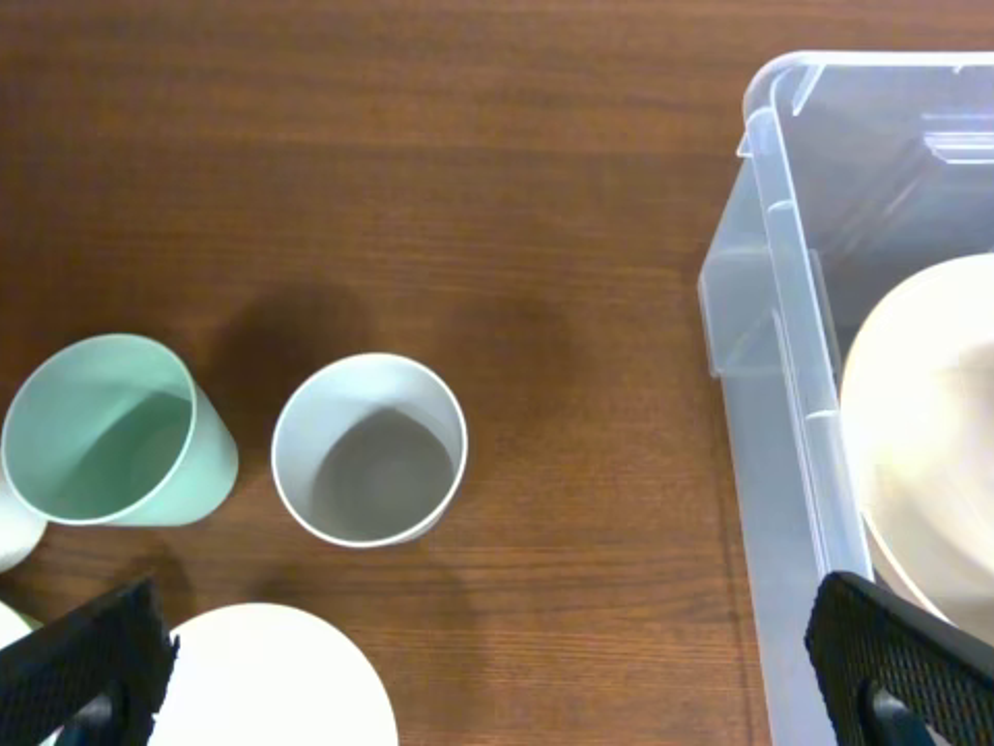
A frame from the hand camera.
<question>The green cup at [119, 448] would linger in the frame longest under a pan in which direction, left or right?</question>
<answer>Left.</answer>
<question>In a left-right flipped copy of this picture, which side would the green cup at [119, 448] be on relative to the white cup at [367, 452], right or left?</question>
<answer>Right.</answer>
